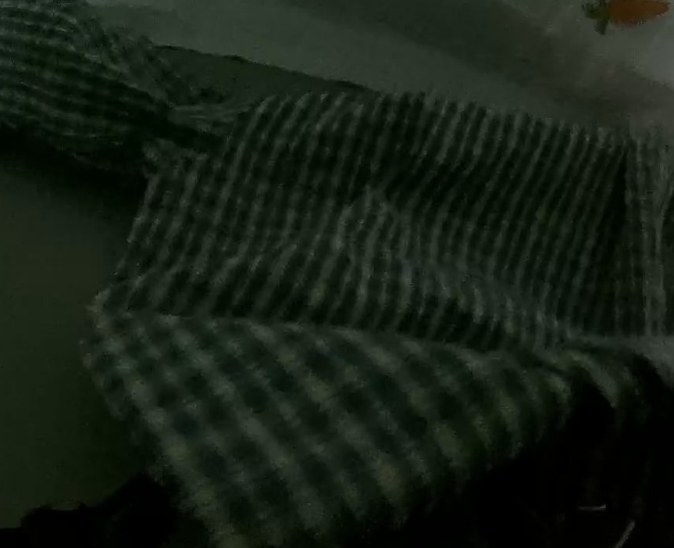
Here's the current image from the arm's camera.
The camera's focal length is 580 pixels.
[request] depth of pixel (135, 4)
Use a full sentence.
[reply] The scene depth at pixel (135, 4) is 42.3 cm.
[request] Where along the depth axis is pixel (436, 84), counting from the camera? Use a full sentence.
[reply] Pixel (436, 84) has a depth from the camera of 46.4 cm.
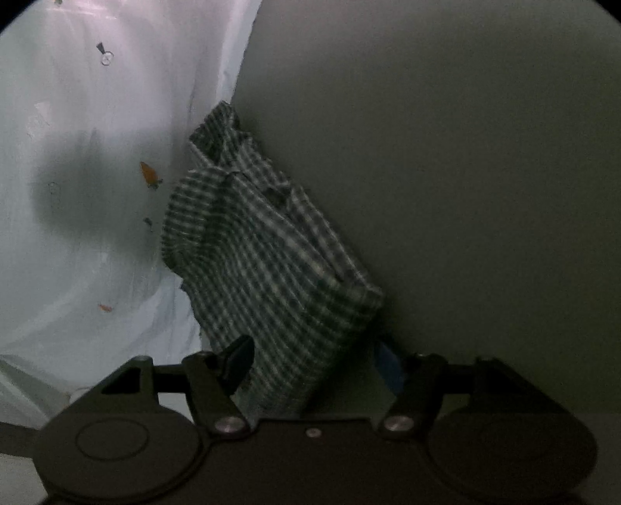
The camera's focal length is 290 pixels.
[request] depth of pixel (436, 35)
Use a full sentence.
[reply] The scene depth at pixel (436, 35) is 10.0 cm.
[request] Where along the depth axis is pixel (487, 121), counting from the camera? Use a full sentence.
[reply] Pixel (487, 121) has a depth from the camera of 9.1 cm.
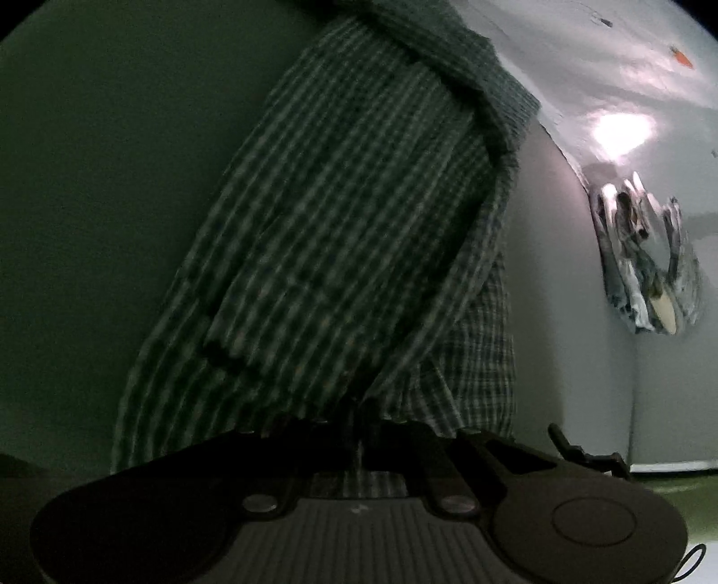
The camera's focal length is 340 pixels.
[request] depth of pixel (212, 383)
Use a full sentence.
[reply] The scene depth at pixel (212, 383) is 14.4 cm.
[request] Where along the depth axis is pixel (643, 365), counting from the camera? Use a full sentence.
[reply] Pixel (643, 365) has a depth from the camera of 65.7 cm.
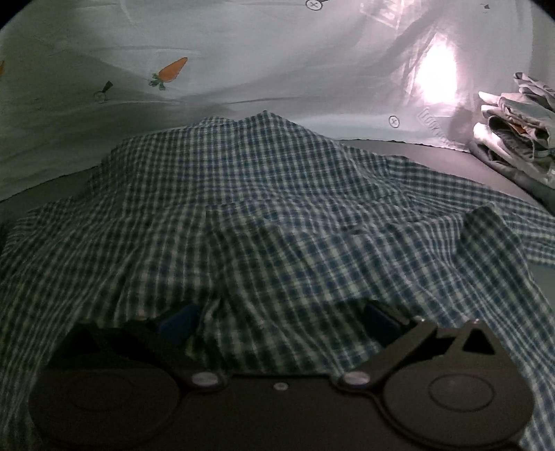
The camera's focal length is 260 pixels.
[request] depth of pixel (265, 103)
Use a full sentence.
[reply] The scene depth at pixel (265, 103) is 39.2 cm.
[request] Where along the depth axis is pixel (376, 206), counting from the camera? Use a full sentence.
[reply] Pixel (376, 206) has a depth from the camera of 24.0 cm.
